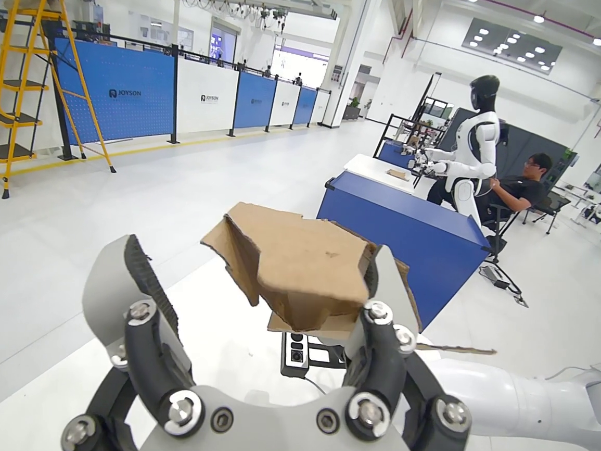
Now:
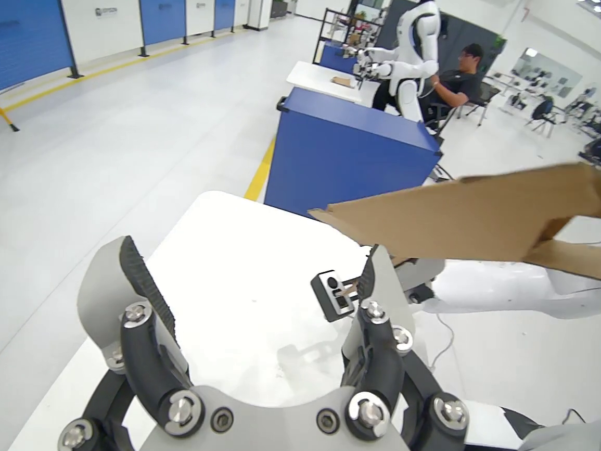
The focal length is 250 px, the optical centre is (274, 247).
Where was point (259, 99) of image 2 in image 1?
[319, 181]
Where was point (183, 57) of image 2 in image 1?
[262, 141]
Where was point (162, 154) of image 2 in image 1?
[222, 211]
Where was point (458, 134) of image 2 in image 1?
[523, 240]
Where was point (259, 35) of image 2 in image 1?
[330, 131]
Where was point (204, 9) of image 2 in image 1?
[287, 107]
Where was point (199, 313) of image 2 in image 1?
[192, 352]
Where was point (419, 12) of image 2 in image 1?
[478, 120]
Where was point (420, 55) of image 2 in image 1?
[478, 158]
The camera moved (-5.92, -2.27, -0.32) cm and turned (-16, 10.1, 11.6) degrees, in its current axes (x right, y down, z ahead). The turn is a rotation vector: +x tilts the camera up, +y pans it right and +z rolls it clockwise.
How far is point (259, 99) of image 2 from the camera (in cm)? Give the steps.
In image 1: (319, 181)
Lens distortion: small
Without the rotation = (319, 181) rotated by (16, -10.1, -11.6) degrees = (254, 95)
Disparity in x = 254 - 259 = -5 px, too small to triangulate
Depth: about 319.7 cm
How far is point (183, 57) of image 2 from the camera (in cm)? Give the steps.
In image 1: (262, 141)
Lens distortion: too large to triangulate
Depth: about 389.2 cm
